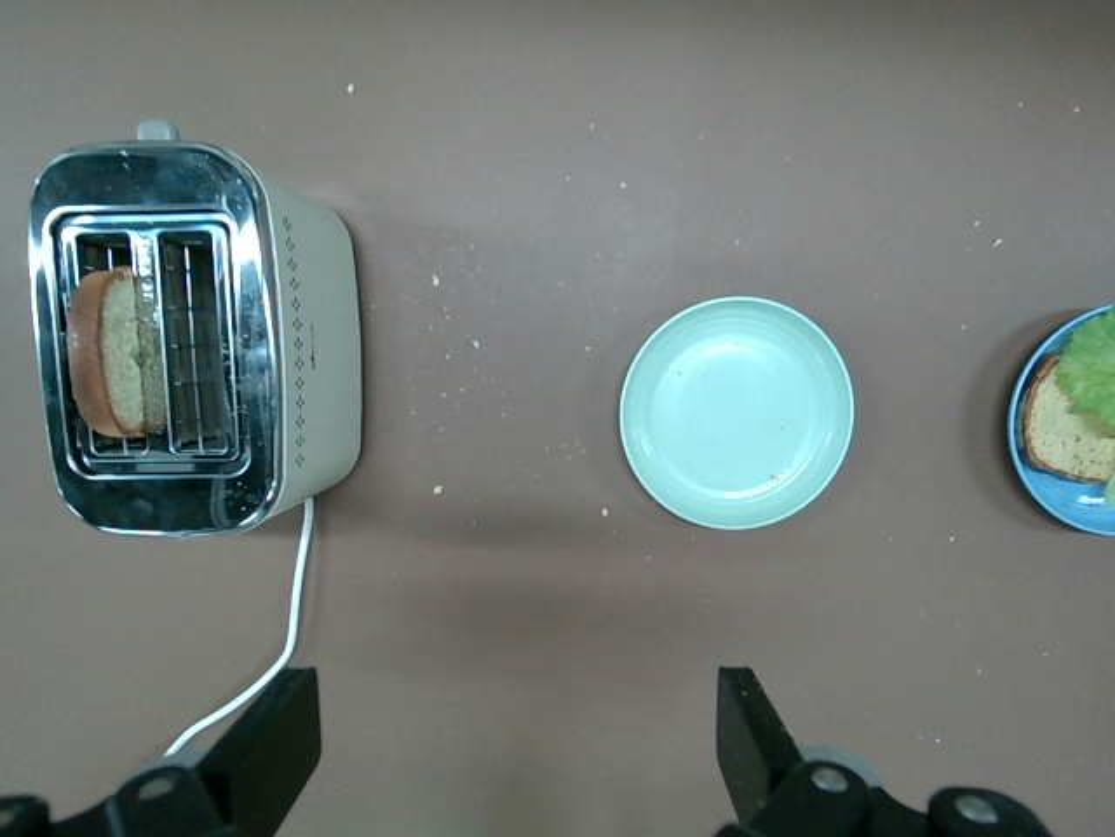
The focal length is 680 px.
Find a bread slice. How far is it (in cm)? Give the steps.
Location: (114, 332)
Opposite edges: (107, 270), (122, 435)
Size in pixels = √((122 - 107)² + (435 - 270)²) = 166 px
True size ≈ 9.7 cm
Distance = focal length · true size / size in pixels = 680 · 9.7 / 166 = 39.7 cm
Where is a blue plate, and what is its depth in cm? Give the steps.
Location: (737, 410)
Opposite edges: (736, 297), (736, 529)
Size in pixels = 529 - 297 = 232 px
True size ≈ 19.8 cm
Distance = focal length · true size / size in pixels = 680 · 19.8 / 232 = 58.0 cm
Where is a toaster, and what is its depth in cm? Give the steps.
Location: (241, 262)
Opposite edges: (182, 142), (214, 532)
Size in pixels = √((214 - 182)² + (532 - 142)²) = 391 px
True size ≈ 24.1 cm
Distance = focal length · true size / size in pixels = 680 · 24.1 / 391 = 41.9 cm
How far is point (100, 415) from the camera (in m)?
0.391
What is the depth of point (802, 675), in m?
0.615
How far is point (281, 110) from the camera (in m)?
0.574
